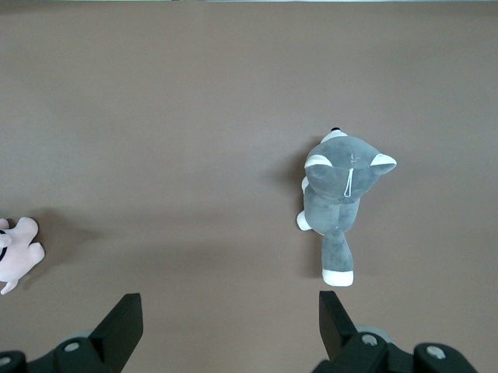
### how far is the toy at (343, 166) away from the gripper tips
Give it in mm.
~341 millimetres

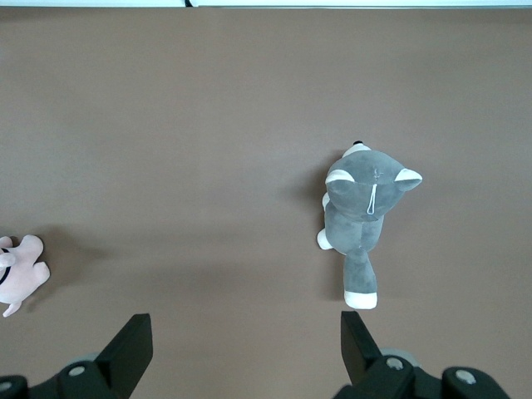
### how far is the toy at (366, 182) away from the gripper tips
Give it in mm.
~346 millimetres

